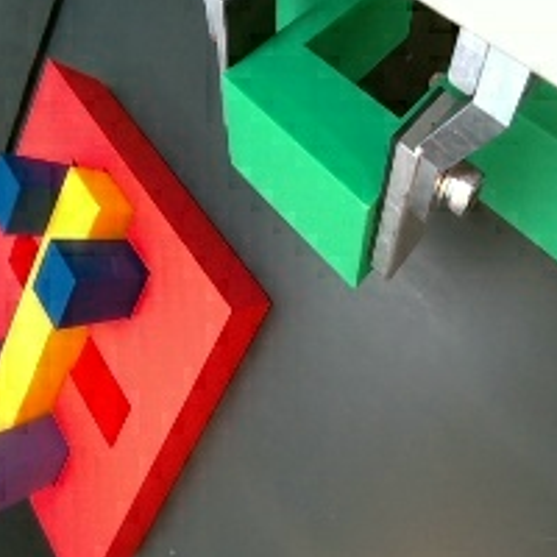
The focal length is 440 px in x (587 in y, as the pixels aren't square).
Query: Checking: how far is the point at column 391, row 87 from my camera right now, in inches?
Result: It's 10.5 inches away.
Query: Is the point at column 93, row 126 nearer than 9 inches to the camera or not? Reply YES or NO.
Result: NO.
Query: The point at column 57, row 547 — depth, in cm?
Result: Roughly 35.9 centimeters.
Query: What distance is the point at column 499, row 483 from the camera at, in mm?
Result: Somewhere near 251 millimeters.
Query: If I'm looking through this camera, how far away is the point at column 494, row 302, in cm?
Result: Somewhere near 24.9 centimeters.
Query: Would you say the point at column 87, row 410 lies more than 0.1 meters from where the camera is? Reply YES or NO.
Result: YES.
